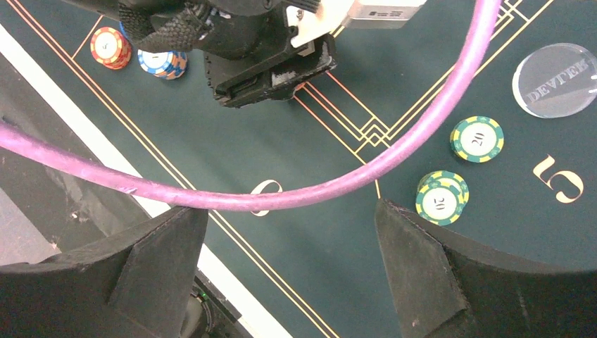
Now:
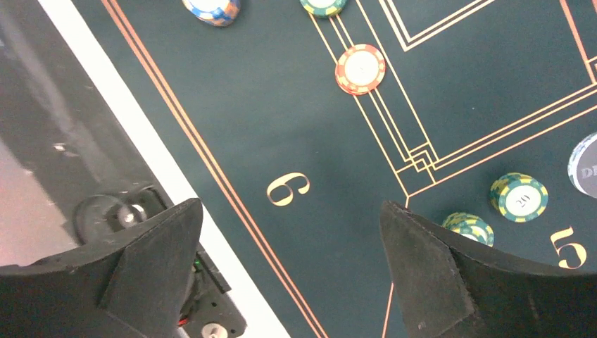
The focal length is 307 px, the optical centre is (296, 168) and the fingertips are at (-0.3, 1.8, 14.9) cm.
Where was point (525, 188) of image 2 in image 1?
[474, 126]
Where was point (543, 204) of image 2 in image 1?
[500, 136]
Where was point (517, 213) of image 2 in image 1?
[478, 152]
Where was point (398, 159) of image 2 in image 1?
[352, 140]
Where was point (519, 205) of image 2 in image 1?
[476, 144]
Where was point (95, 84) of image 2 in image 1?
[95, 154]
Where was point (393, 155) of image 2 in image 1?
[347, 138]
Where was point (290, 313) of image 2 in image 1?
[301, 325]
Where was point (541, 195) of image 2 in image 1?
[493, 128]
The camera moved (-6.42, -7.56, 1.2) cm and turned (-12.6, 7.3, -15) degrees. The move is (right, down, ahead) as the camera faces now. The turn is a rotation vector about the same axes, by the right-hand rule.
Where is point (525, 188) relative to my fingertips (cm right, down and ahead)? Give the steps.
In image 1: (474, 126)
Lens distortion: small
Without the rotation = (474, 126) rotated by (12.6, -7.3, 15) degrees = (444, 102)
Shift in y = 102 - 188 = -86 px
Pixels from centre = 102 - 168 = -66 px
Depth = (focal length · move down - pixels from centre · move ahead) / shift = (307 · (-7.56) - (-66) · 1.2) / (-86) = (-2320.92 - (-79.2)) / (-86) = -2241.72 / (-86) = 26.1 cm
Right of the camera ≈ 19.8 cm
Down from the camera ≈ 1.7 cm
Offset = (right, down, depth) - fingertips = (19.8, 1.7, 26.1) - (-0.3, 1.8, 14.9) = (20.1, -0.1, 11.2) cm
Would closing now pinch that exact spot? no
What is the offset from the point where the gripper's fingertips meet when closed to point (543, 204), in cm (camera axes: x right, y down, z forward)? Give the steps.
In image 1: (500, 136)
Lens distortion: small
Without the rotation = (500, 136) rotated by (12.6, -7.3, 15) degrees = (462, 119)
Shift in y = 119 - 204 = -85 px
Pixels from centre = 119 - 168 = -49 px
Depth = (focal length · move down - pixels from centre · move ahead) / shift = (307 · (-7.56) - (-49) · 1.2) / (-85) = (-2320.92 - (-58.8)) / (-85) = -2262.12 / (-85) = 26.6 cm
Right of the camera ≈ 21.8 cm
Down from the camera ≈ 3.2 cm
Offset = (right, down, depth) - fingertips = (21.8, 3.2, 26.6) - (-0.3, 1.8, 14.9) = (22.1, 1.4, 11.7) cm
Would closing now pinch that exact spot? no
